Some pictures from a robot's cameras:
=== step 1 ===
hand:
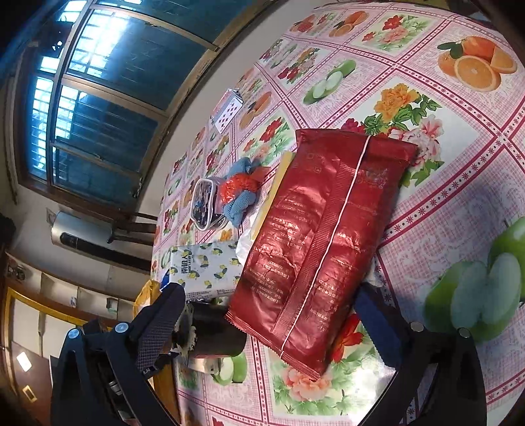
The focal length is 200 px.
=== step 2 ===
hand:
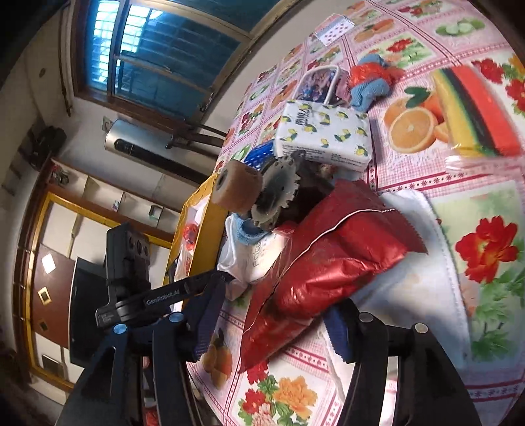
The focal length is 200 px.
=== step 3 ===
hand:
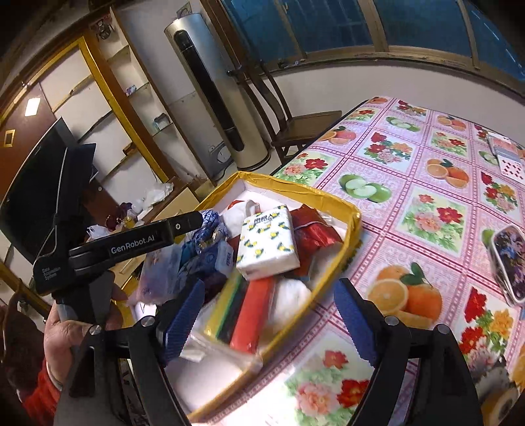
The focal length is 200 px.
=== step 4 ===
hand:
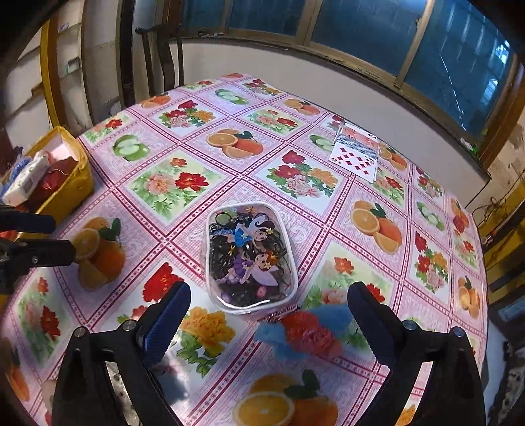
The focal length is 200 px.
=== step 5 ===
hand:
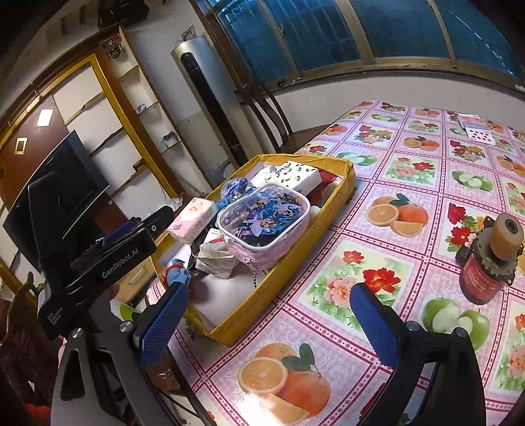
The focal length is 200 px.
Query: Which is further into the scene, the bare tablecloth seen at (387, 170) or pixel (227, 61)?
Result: pixel (227, 61)
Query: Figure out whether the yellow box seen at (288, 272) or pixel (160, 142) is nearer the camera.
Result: the yellow box seen at (288, 272)
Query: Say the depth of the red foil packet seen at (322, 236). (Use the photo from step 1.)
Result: 10.7 cm
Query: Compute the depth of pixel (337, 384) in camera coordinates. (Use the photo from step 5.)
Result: 12.6 cm
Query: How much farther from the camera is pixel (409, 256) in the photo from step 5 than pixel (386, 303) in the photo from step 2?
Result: 8.8 cm
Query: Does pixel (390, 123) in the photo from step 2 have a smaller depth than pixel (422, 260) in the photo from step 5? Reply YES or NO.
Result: YES
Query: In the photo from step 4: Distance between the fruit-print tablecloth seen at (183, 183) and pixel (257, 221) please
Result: 11.6 cm
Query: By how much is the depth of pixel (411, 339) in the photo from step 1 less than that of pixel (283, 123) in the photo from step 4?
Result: 30.7 cm
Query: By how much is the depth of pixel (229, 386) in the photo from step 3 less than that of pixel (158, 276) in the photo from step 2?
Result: 181.9 cm
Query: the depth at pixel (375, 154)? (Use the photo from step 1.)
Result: 10.1 cm
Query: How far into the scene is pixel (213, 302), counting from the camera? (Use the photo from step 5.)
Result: 24.2 cm
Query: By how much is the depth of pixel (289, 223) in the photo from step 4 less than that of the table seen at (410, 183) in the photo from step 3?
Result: 3.4 cm
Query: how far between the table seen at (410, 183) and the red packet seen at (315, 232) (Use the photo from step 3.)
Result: 19.5 cm
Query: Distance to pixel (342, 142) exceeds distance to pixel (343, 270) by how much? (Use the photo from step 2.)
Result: 5.5 cm
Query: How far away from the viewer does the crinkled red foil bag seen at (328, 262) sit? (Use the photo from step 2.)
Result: 8.1 cm
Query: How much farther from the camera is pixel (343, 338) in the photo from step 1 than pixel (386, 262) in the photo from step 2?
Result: 4.1 cm
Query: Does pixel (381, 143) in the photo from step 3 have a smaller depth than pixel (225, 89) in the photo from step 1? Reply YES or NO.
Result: YES
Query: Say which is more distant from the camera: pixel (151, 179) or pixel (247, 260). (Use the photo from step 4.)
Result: pixel (151, 179)
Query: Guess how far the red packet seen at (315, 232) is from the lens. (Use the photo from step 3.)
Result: 20.7 cm
